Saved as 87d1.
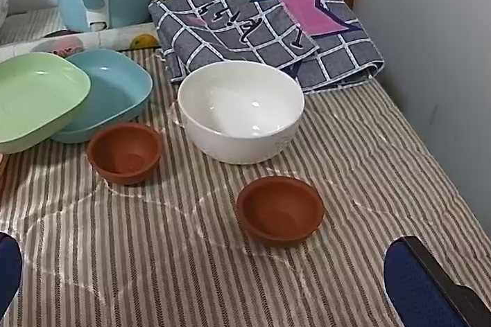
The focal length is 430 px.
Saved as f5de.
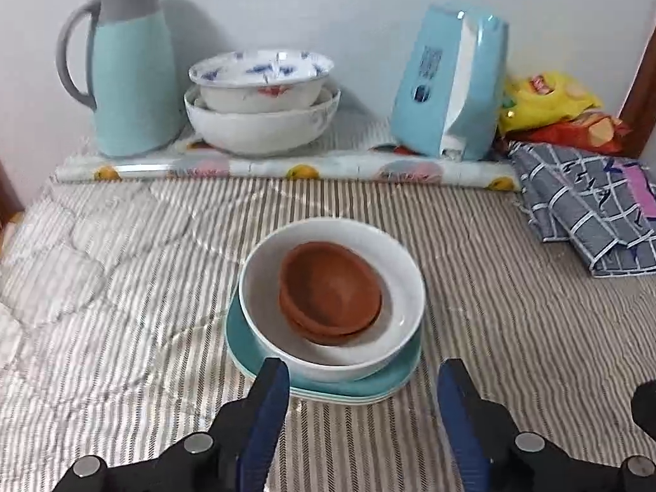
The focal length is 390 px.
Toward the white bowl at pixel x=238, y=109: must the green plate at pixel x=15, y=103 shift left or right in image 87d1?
Right
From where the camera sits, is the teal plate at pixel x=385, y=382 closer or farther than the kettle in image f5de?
Closer
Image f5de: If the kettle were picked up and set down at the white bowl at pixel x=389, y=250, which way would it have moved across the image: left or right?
Right
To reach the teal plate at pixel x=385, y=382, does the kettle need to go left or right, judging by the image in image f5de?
Right
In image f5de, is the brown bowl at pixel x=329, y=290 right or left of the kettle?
Right
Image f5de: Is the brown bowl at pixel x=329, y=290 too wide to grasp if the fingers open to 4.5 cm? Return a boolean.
True
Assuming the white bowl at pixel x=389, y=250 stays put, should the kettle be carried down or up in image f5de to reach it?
Down
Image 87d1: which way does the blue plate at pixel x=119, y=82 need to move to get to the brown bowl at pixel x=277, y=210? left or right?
Right
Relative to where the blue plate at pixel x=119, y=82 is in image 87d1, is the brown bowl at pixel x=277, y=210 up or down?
Down
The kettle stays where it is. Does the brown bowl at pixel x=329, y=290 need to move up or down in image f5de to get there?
Up
